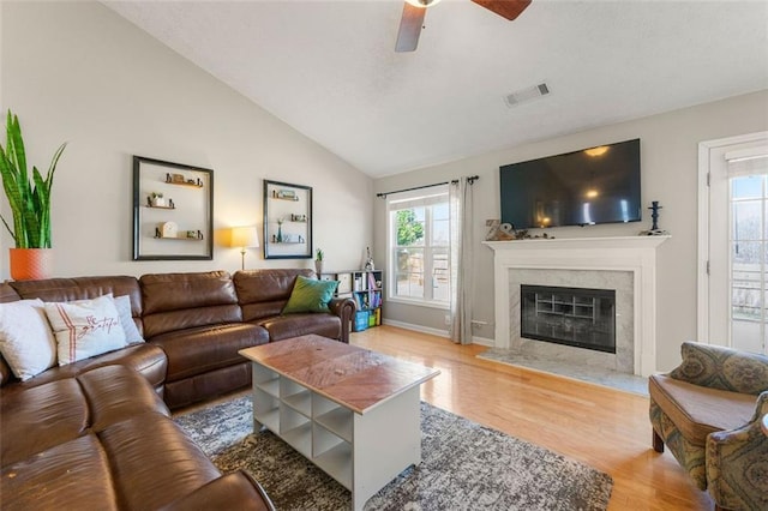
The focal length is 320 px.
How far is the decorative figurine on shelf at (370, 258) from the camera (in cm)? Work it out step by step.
Opposite edges: (370, 247), (368, 271)
Actual size: about 38.3 cm
Apparent size = sqrt((370 - 368)^2 + (271 - 247)^2) = 24 px
Depth = focal length * actual size / apparent size = 320 * 38.3 / 24 = 510.7 cm
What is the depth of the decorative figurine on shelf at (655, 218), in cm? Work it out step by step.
Opposite edges: (653, 200), (653, 235)
Actual size: about 31.2 cm
Apparent size = 235 - 200 = 35 px
Depth = focal length * actual size / apparent size = 320 * 31.2 / 35 = 285.3 cm
